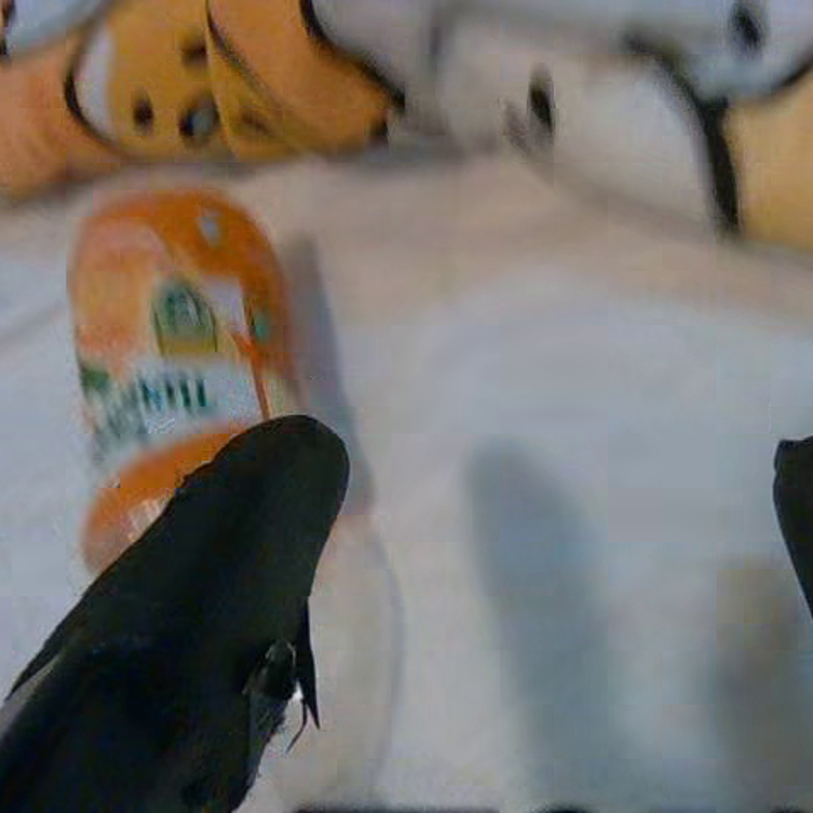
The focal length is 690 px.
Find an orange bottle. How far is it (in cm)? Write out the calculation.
Location: (178, 288)
Edge pixels: (81, 384), (290, 374)
Size in pixels = sqrt((290 - 81)^2 + (384 - 374)^2) = 209 px
Physical size ≈ 4.7 cm
Depth = focal length * physical size / size in pixels = 690 * 4.7 / 209 = 15.5 cm
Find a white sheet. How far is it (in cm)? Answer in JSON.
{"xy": [561, 613], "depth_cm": 13.6}
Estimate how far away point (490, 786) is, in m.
0.129
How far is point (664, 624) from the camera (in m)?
0.127
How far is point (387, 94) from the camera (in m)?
0.184
